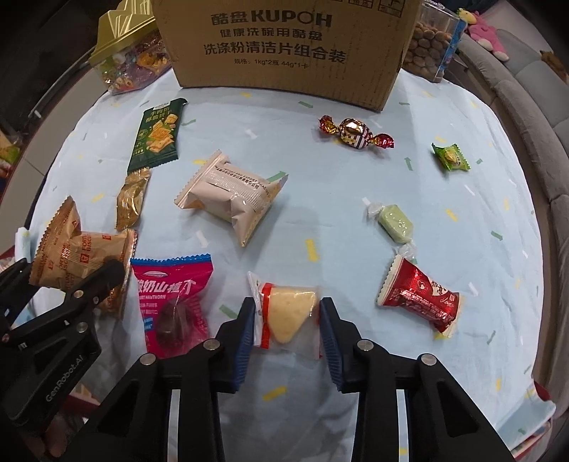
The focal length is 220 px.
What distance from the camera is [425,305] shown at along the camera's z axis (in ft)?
0.368

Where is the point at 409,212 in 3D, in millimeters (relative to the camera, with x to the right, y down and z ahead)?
(92, -25, 147)

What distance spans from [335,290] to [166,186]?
5.87 inches

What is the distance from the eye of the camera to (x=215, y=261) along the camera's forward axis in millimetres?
136

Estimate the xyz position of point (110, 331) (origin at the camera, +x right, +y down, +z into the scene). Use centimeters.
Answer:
(-13.5, 6.6, 11.6)

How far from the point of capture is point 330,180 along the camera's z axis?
0.155m

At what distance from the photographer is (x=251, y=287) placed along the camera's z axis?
12.3 centimetres

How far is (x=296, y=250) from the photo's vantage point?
0.138 metres

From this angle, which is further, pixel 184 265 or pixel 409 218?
pixel 409 218

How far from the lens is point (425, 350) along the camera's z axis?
0.116m

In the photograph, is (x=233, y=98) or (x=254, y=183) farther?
(x=233, y=98)

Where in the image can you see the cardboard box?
(285, 46)

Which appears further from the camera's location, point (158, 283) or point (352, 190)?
point (352, 190)

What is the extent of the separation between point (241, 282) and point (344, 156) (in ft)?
0.403

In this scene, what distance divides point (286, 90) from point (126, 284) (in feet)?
0.757

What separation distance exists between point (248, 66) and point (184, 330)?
0.781 ft

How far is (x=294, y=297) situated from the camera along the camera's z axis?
11.6 cm

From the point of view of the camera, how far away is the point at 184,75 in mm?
176

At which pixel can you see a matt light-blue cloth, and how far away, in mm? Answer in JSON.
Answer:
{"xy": [356, 220], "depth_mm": 145}

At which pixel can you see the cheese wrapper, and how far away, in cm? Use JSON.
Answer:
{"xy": [285, 313], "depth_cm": 11.4}
